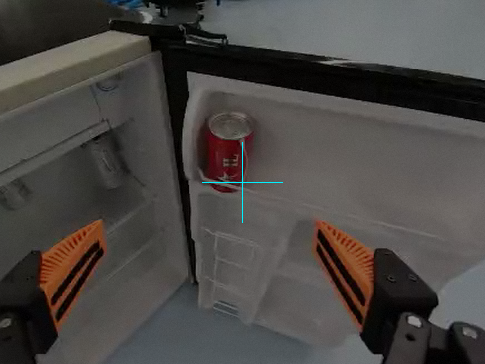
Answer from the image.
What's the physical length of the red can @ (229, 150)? 10.6 centimetres
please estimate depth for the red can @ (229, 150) 31.0 centimetres
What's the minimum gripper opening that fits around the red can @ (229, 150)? 5.0 centimetres
